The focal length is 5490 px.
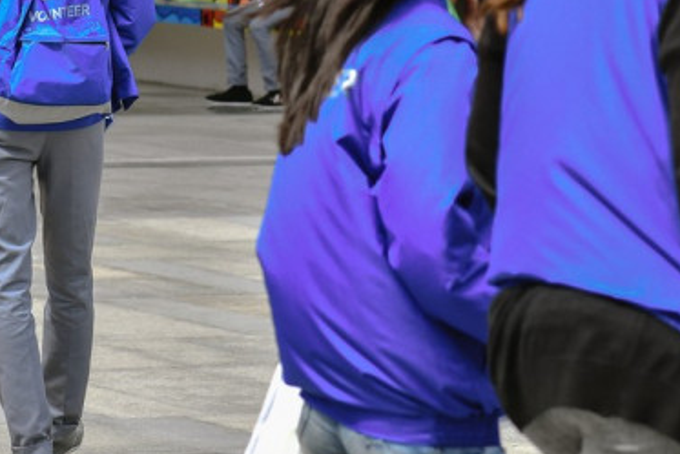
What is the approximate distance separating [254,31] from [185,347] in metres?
19.6

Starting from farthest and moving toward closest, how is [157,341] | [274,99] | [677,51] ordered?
[274,99] → [157,341] → [677,51]

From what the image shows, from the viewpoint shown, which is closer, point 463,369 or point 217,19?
point 463,369

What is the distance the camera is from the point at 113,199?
2649 cm

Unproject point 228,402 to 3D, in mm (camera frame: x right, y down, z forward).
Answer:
(-323, 508, 15982)

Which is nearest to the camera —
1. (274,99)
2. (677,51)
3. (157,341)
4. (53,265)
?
(677,51)

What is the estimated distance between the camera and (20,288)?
1317cm

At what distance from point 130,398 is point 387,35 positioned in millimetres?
8925

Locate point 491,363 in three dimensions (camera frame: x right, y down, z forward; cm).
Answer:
(18, 16, 646)

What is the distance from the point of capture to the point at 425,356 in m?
6.95

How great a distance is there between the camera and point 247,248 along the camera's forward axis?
75.8 ft

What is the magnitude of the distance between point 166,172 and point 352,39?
22018mm

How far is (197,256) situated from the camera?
73.8 feet

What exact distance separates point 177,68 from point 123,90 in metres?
28.6

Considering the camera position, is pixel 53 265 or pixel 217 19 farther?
pixel 217 19

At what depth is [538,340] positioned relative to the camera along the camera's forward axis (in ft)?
20.6

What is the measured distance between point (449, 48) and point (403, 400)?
1.56 feet

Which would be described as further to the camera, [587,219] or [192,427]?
[192,427]

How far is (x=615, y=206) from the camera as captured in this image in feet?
20.1

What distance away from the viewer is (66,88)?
12.9 metres

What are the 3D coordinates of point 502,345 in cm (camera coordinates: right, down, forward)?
(19, 14, 639)

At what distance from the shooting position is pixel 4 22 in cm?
1299
